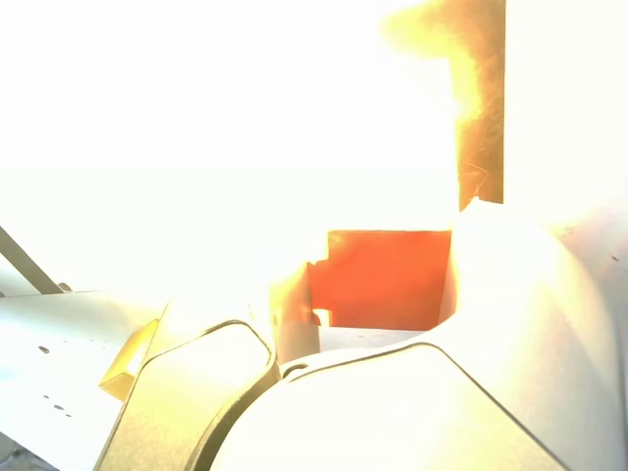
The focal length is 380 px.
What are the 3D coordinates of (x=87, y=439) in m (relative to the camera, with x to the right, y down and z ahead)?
(-0.254, 0.231, 0.431)

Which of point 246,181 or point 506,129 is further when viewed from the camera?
point 246,181

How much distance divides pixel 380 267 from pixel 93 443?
443 mm

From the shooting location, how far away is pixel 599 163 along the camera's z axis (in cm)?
13.8

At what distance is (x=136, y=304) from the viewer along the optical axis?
0.809 ft

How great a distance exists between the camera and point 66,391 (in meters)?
0.36

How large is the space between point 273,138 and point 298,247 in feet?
0.19

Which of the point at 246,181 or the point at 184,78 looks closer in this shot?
the point at 184,78

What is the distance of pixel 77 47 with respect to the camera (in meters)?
0.15

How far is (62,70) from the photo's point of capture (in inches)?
6.05

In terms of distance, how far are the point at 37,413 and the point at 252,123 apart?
44.4 centimetres

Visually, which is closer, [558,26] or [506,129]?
[558,26]

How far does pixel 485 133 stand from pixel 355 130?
1.86 inches

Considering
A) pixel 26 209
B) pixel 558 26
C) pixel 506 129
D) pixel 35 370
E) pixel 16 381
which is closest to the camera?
pixel 558 26

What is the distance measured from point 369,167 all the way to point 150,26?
9.6 centimetres

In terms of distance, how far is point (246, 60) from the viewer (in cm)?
13.9

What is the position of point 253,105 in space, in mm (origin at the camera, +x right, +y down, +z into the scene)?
(-22, -51, 149)

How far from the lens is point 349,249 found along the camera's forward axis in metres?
0.18

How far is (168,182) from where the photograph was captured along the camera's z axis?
180 millimetres

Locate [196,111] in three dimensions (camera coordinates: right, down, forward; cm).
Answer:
(-4.6, -5.1, 15.5)

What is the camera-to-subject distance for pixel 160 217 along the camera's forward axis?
0.639 feet

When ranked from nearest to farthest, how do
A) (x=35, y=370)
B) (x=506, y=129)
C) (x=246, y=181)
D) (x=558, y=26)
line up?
(x=558, y=26)
(x=506, y=129)
(x=246, y=181)
(x=35, y=370)
